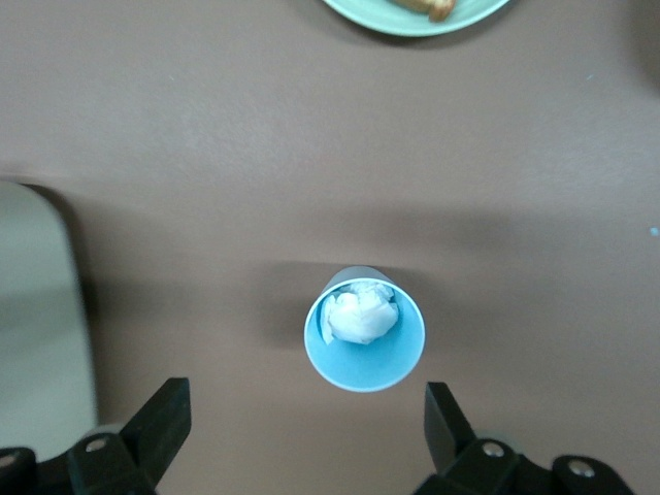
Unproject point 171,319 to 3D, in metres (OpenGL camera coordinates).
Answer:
(-0.138, -0.058, -0.342)

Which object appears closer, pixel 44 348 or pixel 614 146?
pixel 44 348

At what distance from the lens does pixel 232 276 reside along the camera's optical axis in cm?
33.4

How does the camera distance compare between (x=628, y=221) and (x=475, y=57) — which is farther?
(x=628, y=221)

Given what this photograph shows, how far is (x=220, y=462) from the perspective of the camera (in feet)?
1.204

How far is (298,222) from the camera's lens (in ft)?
1.066

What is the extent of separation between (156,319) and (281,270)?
117mm

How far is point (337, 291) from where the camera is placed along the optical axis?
0.312 metres

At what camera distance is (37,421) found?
0.272m

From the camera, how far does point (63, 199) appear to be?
1.061ft

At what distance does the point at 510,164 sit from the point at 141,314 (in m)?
0.329

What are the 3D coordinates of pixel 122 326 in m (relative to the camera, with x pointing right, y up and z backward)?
(-0.182, -0.064, -0.343)

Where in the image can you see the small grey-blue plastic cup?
[364, 367]

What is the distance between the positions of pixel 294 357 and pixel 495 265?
0.613ft

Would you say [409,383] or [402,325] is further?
[409,383]

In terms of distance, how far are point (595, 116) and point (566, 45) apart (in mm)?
57

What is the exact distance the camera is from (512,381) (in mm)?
348

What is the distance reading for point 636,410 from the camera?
352 millimetres
